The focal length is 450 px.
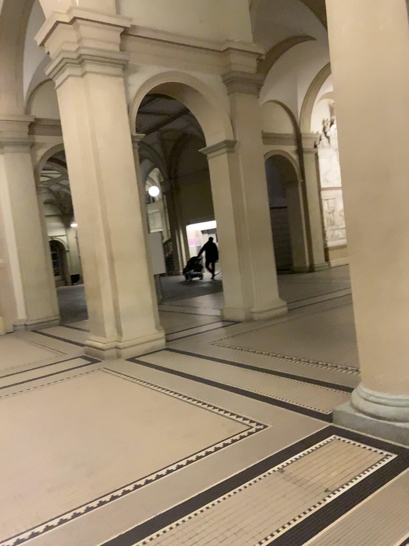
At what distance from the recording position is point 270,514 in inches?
92.4

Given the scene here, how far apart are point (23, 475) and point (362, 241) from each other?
2818 mm

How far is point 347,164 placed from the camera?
10.2ft

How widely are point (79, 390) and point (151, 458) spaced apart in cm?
200

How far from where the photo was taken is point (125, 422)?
3877mm

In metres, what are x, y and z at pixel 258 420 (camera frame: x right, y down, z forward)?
(0.43, 1.21, 3.58)

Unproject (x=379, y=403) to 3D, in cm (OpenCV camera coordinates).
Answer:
(121, 94, 313)

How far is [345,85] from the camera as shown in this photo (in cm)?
306

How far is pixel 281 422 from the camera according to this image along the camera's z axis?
3.49 meters

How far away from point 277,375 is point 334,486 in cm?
211

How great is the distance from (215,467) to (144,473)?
46 centimetres

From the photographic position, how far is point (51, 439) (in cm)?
369

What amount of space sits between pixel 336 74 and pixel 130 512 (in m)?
3.03

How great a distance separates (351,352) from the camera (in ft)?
16.2

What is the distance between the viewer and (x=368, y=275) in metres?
3.10

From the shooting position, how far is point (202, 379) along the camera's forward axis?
15.6ft

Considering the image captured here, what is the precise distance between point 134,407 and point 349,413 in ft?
6.39

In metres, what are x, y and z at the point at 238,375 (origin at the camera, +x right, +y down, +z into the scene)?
(0.37, 1.14, 4.77)
